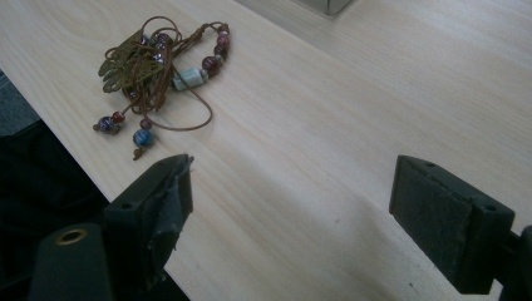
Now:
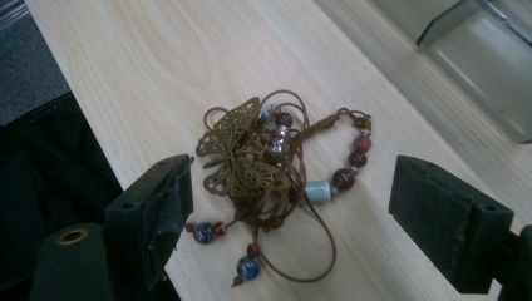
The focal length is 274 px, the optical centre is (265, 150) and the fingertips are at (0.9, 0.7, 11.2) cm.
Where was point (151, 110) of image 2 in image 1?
[65, 63]
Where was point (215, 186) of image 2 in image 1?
[111, 86]
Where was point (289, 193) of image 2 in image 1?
[164, 73]
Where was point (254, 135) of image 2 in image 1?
[139, 47]
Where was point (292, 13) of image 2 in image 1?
out of view
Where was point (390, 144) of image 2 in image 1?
[247, 40]
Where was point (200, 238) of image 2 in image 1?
[104, 128]
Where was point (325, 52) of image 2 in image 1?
out of view
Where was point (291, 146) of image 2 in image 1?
[170, 52]
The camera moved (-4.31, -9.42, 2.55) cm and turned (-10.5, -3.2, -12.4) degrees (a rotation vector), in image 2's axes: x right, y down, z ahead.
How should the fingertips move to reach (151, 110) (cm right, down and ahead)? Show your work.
Match in image 1: (65, 63)
Lens distortion: small
Without the rotation = (65, 63) rotated by (10.5, 3.2, 12.4) degrees = (100, -35)
Disparity in y = -35 - 110 = -145 px
Pixels from centre = -35 - 150 = -185 px
Depth = (focal length * move down - pixels from centre * move ahead) / disparity = (274 * (-9.42) - (-185) * 2.55) / (-145) = (-2581.08 - (-471.75)) / (-145) = -2109.33 / (-145) = 14.5 cm
Right of the camera = (x - centre x) * depth / focal length = (151 - 265) * 14.5 / 274 = -6.0 cm
Down from the camera = (y - centre y) * depth / focal length = (110 - 150) * 14.5 / 274 = -2.1 cm
Offset = (right, down, depth) - fingertips = (-6.0, -2.1, 14.5) - (0.9, 0.7, 11.2) = (-6.9, -2.8, 3.3) cm
Is that point where the fingertips would close? no
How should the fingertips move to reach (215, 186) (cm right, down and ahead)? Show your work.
Match in image 1: (111, 86)
Lens distortion: small
Without the rotation = (111, 86) rotated by (10.5, 3.2, 12.4) degrees = (144, 1)
Disparity in y = 1 - 186 = -185 px
Pixels from centre = 1 - 150 = -149 px
Depth = (focal length * move down - pixels from centre * move ahead) / disparity = (274 * (-9.42) - (-149) * 2.55) / (-185) = (-2581.08 - (-379.95)) / (-185) = -2201.13 / (-185) = 11.9 cm
Right of the camera = (x - centre x) * depth / focal length = (215 - 265) * 11.9 / 274 = -2.2 cm
Down from the camera = (y - centre y) * depth / focal length = (186 - 150) * 11.9 / 274 = 1.6 cm
Offset = (right, down, depth) - fingertips = (-2.2, 1.6, 11.9) - (0.9, 0.7, 11.2) = (-3.1, 0.9, 0.7) cm
Is that point where the fingertips would close? maybe
